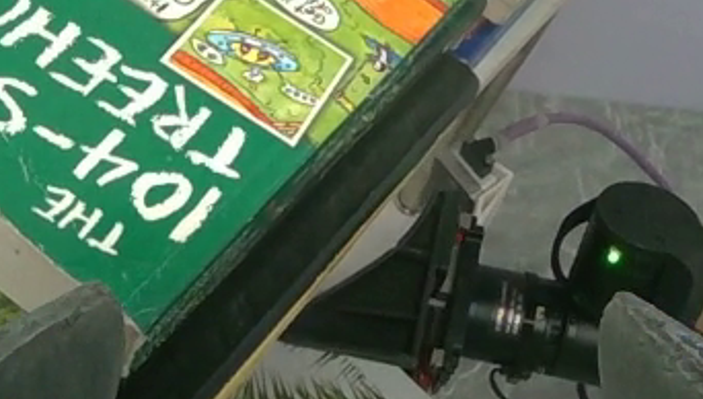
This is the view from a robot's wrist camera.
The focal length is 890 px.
Tell me which of the spot at pixel 124,165 and the spot at pixel 397,25 is more distant from the lens. Answer in a sentence.
From the camera's viewpoint, the farther of the spot at pixel 124,165 and the spot at pixel 397,25 is the spot at pixel 397,25.
Which is farther out, the spot at pixel 685,138 or the spot at pixel 132,60? Answer in a sentence.
In terms of distance to the camera, between the spot at pixel 685,138 and the spot at pixel 132,60 the larger belongs to the spot at pixel 685,138.
How far is the spot at pixel 640,328 from me, looking through this camera? Round it. Answer in a sentence.
From the viewpoint of this photo, the spot at pixel 640,328 is 12 centimetres away.
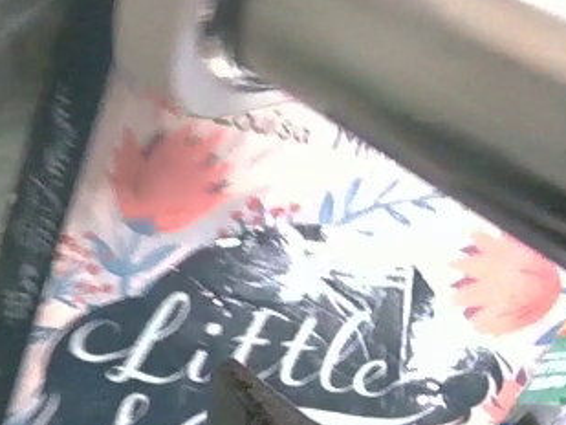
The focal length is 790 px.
Tell me which of the spot at pixel 460,30 and the spot at pixel 74,198 is more distant from the lens. Answer in a sentence.
From the camera's viewpoint, the farther of the spot at pixel 460,30 and the spot at pixel 74,198 is the spot at pixel 74,198.
Which is farther out, the spot at pixel 211,10 or the spot at pixel 270,372? Answer in a sentence.
In terms of distance to the camera, between the spot at pixel 211,10 and the spot at pixel 270,372 the larger belongs to the spot at pixel 270,372.
How far is the spot at pixel 392,381 from me, looking through this camera? Round it. Answer in a sentence.
From the viewpoint of this photo, the spot at pixel 392,381 is 23 centimetres away.
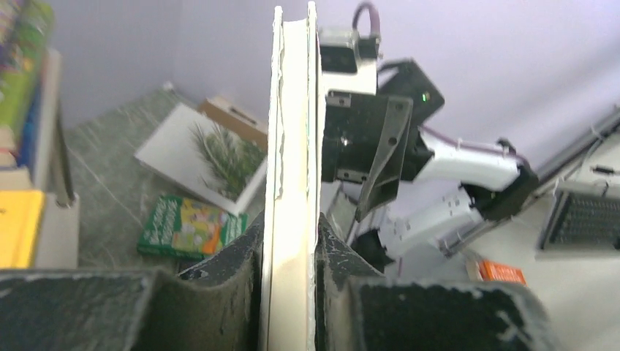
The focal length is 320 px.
Tell me which of the spot at pixel 81,172 and the spot at pixel 168,286 is more distant from the lens. Answer in a sentence.
From the camera's viewpoint, the farther of the spot at pixel 81,172 and the spot at pixel 168,286 is the spot at pixel 81,172.
Which is farther out, the spot at pixel 520,47 or the spot at pixel 363,102? Answer in a sentence.
In terms of distance to the camera, between the spot at pixel 520,47 and the spot at pixel 363,102 the larger belongs to the spot at pixel 520,47.
How far is the spot at pixel 195,188 from me, looking through this camera? Round it. Answer in a sentence.
From the viewpoint of this photo, the spot at pixel 195,188 is 71 centimetres away.
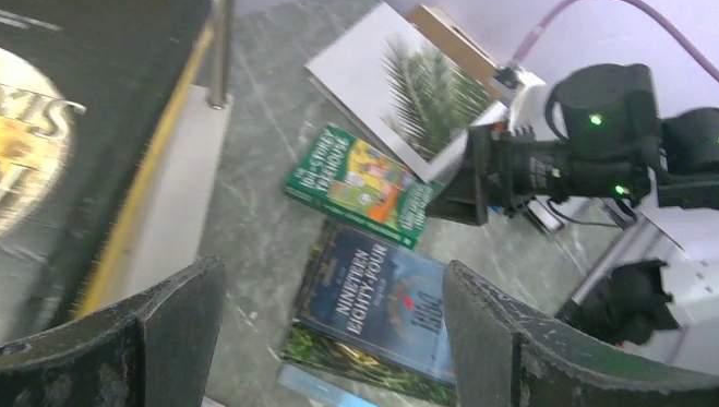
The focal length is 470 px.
Tell me which of the spot at pixel 20,47 and the spot at pixel 45,315 is more distant from the lens. Answer in a sentence.
From the camera's viewpoint, the farther of the spot at pixel 20,47 and the spot at pixel 45,315 is the spot at pixel 20,47.
Which is farther out, the spot at pixel 472,280 or the spot at pixel 236,110? Answer in a sentence.
In terms of distance to the camera, between the spot at pixel 472,280 and the spot at pixel 236,110 the larger belongs to the spot at pixel 236,110.
How far is the spot at pixel 195,238 from me, looking through this camera? Round it. Answer in a sentence.
From the viewpoint of this photo, the spot at pixel 195,238 is 51 centimetres away.
